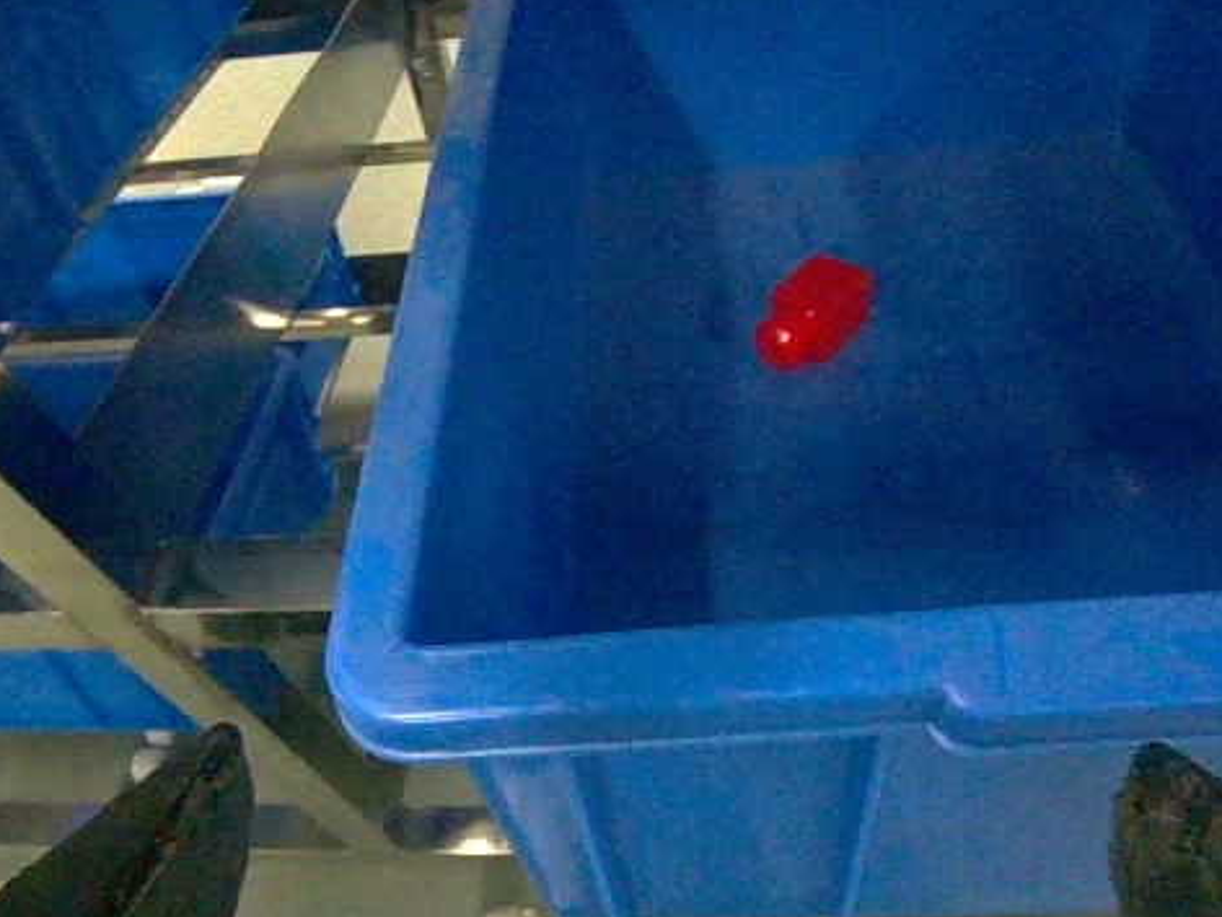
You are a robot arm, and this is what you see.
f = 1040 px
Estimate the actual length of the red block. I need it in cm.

6.6 cm.

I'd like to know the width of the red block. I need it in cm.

4.3 cm.

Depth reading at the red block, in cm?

49.3 cm.

